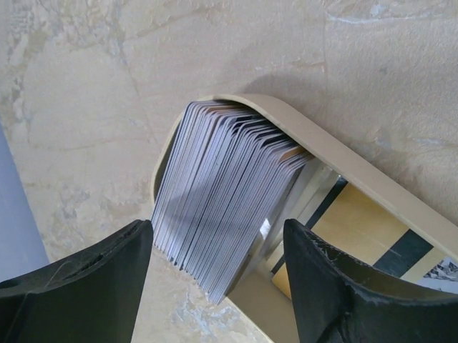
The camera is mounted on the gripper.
- Give the straight-line distance between the cream oval tray at pixel (383, 191) and the tool tip. Use cm.
- 7.5 centimeters
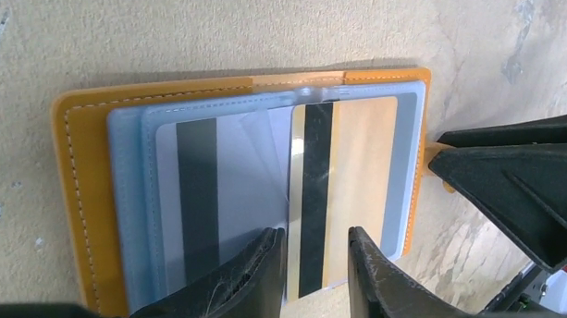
- Give the straight-line distance between the grey credit card at pixel (171, 212) and the tool tip. Use cm.
- 5.2 centimeters
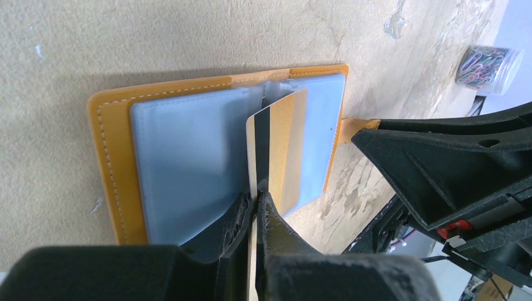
- Give the straight-line distance between the gold-brown credit card at pixel (282, 144) and the tool tip. Use cm.
- 3.4 centimeters
